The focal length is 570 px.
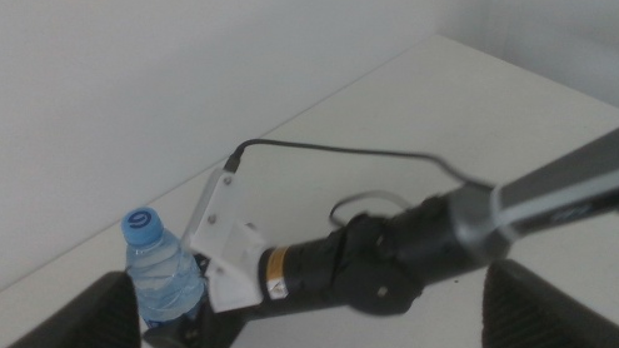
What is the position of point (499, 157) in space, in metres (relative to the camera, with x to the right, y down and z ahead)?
(0.236, -0.021, 0.712)

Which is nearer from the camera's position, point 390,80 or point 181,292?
point 181,292

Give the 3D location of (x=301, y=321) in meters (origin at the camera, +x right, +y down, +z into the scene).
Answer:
(-0.008, 0.150, 0.583)

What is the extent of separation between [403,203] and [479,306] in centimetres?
15.5

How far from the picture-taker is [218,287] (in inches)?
18.14

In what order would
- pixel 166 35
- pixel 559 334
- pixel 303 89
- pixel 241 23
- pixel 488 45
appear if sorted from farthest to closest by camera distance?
pixel 488 45 > pixel 303 89 > pixel 241 23 > pixel 166 35 > pixel 559 334

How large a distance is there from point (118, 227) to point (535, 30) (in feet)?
2.39

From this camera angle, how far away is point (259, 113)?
0.78 m

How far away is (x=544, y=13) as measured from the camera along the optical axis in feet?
3.02

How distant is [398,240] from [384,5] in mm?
523

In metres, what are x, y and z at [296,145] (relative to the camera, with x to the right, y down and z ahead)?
(-0.017, -0.039, 0.782)

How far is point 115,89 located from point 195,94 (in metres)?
0.10

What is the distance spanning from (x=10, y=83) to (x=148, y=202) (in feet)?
0.80

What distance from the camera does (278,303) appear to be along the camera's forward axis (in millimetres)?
449

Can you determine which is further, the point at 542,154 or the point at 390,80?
the point at 390,80

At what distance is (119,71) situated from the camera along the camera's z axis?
60.5 cm

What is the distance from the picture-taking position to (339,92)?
2.821ft

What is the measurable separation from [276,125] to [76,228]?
0.990 ft

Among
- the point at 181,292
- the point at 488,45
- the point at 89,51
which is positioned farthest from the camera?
the point at 488,45

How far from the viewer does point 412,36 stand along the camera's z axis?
2.979 ft

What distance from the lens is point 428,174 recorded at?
2.325 ft

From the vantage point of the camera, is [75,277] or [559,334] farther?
[75,277]

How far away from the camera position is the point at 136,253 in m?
0.47
